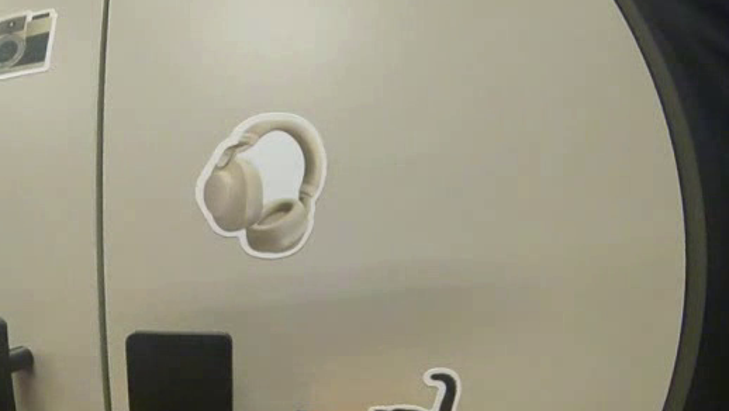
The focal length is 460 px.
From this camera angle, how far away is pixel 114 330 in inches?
5.40

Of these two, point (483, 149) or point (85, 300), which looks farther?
point (483, 149)

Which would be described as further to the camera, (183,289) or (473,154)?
(473,154)

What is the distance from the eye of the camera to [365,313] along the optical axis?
15.5 cm

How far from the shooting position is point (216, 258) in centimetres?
14.8

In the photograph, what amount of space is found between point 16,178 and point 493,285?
193 millimetres

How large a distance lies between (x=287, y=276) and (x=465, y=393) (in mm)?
87

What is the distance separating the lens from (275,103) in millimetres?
160

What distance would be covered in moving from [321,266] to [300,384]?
0.159 ft

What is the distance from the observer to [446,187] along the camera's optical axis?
0.167 meters

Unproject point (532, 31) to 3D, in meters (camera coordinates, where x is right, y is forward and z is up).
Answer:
(0.087, 0.189, 0.089)

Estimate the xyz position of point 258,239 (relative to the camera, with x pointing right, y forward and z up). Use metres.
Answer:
(-0.037, 0.152, -0.014)

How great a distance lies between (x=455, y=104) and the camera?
0.569ft

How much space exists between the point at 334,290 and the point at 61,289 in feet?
0.336

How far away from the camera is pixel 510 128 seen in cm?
17.7

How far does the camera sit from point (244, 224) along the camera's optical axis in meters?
0.152

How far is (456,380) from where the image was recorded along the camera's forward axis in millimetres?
158

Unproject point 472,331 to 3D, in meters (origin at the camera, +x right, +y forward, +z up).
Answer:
(0.044, 0.162, -0.051)

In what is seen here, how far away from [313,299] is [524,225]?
0.089 metres

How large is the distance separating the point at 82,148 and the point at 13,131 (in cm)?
3.6

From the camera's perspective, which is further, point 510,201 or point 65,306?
point 510,201
